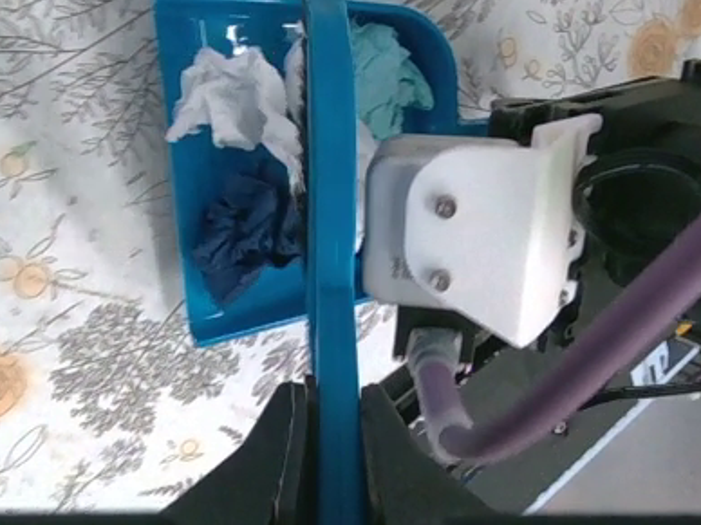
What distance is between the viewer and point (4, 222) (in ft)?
0.88

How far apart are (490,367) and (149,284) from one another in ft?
0.62

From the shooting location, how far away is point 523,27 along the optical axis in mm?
370

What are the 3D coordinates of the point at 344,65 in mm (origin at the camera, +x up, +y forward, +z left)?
(40, 160, 1)

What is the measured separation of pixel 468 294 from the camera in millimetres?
199

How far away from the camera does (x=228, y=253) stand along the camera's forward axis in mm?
288

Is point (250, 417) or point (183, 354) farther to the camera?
point (250, 417)

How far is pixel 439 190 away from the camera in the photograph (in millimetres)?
191

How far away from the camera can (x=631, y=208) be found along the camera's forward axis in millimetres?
230

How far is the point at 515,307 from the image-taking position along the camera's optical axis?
0.650 ft

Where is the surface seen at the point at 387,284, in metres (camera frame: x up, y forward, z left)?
(-0.006, 0.205, -0.010)

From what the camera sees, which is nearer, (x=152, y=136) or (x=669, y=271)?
(x=669, y=271)

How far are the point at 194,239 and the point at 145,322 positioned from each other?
42mm

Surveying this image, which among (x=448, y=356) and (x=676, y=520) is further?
(x=448, y=356)

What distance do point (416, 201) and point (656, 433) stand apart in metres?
0.42

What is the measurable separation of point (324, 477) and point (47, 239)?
20.1cm

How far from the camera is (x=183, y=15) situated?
269 mm

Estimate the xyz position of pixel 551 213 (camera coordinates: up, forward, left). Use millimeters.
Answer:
(12, 202, -52)

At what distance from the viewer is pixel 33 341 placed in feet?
0.93

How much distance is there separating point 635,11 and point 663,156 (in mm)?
221

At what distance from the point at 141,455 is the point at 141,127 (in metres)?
0.14

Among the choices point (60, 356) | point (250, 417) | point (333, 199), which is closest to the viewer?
point (333, 199)

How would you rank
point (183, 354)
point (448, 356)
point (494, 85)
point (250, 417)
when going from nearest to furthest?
point (448, 356), point (183, 354), point (250, 417), point (494, 85)
